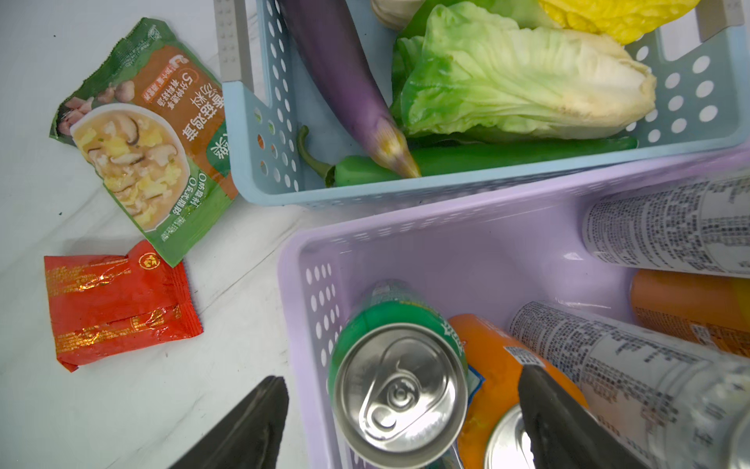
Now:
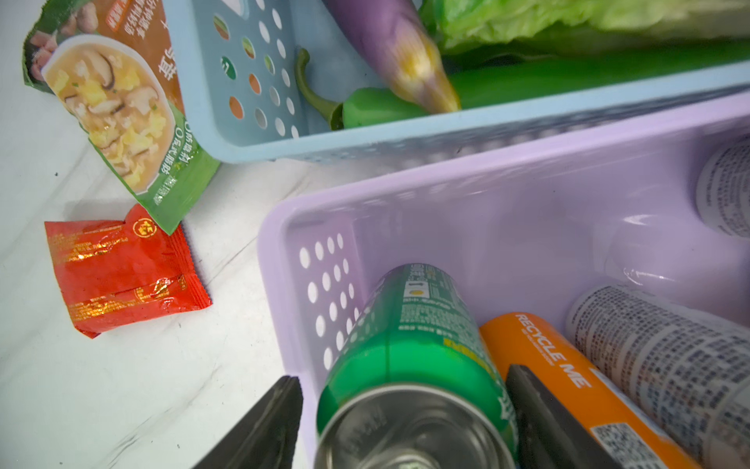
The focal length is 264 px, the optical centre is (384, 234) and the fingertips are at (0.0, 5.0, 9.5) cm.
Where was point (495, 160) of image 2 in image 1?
[446, 207]
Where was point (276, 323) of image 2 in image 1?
[290, 326]
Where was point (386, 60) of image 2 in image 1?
[370, 142]
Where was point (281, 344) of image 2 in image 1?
[291, 342]
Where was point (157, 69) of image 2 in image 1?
[180, 132]
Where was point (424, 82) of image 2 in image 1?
[396, 157]
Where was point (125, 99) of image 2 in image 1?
[146, 153]
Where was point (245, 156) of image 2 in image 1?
[273, 201]
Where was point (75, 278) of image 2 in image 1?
[72, 308]
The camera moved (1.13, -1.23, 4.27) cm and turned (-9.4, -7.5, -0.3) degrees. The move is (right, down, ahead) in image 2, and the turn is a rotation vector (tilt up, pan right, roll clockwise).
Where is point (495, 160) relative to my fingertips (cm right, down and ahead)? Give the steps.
Same point in image 1: (446, 207)
Lens distortion: small
With the camera's turn undone = (446, 207) rotated by (9.4, 7.5, 0.3) degrees = (487, 160)
Disparity in x = 487 - 495 = -8 px, too small to triangulate
Depth ~ 8.7 cm
Right of the camera = (x - centre x) * depth / focal length = (495 - 384) * 8.7 / 264 = 3.7 cm
Down from the camera = (y - centre y) * depth / focal length = (160 - 234) * 8.7 / 264 = -2.4 cm
Offset = (right, down, depth) - fingertips = (3.7, -2.4, 8.7) - (0.0, 5.0, 9.5) = (3.7, -7.4, -0.8) cm
Between the fingers? no
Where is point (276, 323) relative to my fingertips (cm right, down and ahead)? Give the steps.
Same point in image 1: (290, 326)
Lens distortion: small
With the camera's turn undone = (290, 326) rotated by (9.4, 7.5, 0.3) degrees = (330, 277)
Disparity in x = 330 - 276 = 54 px
Pixels from centre = 330 - 384 = -54 px
Depth = (focal length * move right - pixels from centre * move ahead) / disparity = (264 * 1.13 - (-54) * 4.27) / 54 = (298.32 - (-230.58)) / 54 = 528.9 / 54 = 9.8 cm
Right of the camera ~ -4.0 cm
Down from the camera ~ 3.1 cm
Offset = (right, down, depth) - fingertips = (-4.0, 3.1, 9.8) - (0.0, 5.0, 9.5) = (-4.0, -1.9, 0.3) cm
Between the fingers? maybe
